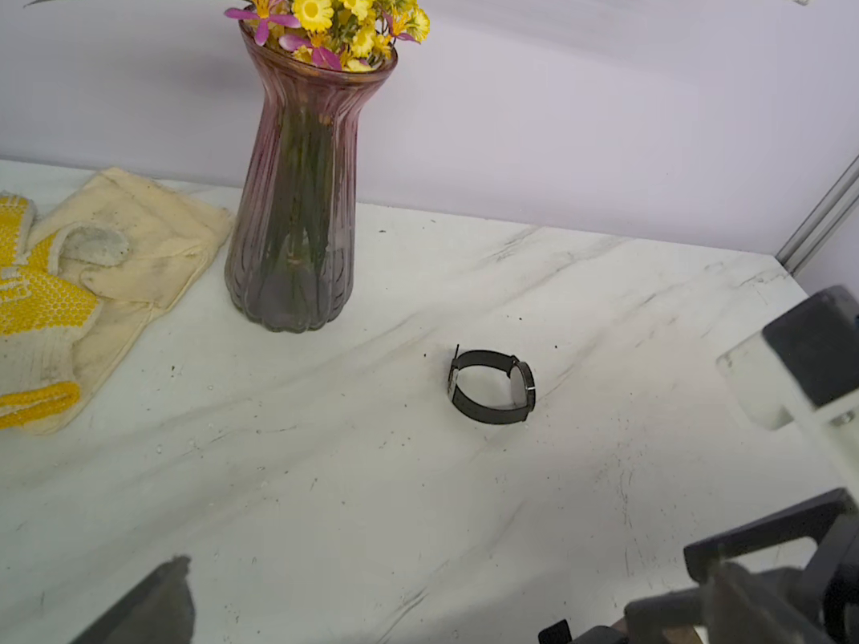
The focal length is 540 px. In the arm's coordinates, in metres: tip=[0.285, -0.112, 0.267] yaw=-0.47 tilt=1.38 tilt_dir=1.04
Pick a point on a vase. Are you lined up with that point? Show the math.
Vase: pixel (293, 196)
Going straight down, the gripper lands: below the picture
Offset right in the picture ≈ -0.079 m
Offset up in the picture ≈ 0.292 m
Picture right, in the arm's axes = (cos(yaw), sin(yaw)) = (cos(-0.47), sin(-0.47)) = (0.892, -0.453)
Picture up, in the arm's axes = (-sin(yaw), cos(yaw)) = (0.453, 0.892)
Move = offset right · picture right + offset up · picture up = -0.079 · (0.892, -0.453) + 0.292 · (0.453, 0.892) = (0.062, 0.296) m
Goal = tip + move = (0.285, -0.112) + (0.062, 0.296) = (0.347, 0.184) m
Distance to move = √(0.062² + 0.296²) = 0.302 m
Lined up (within 0.02 m)? 0.302 ≥ 0.02, so no
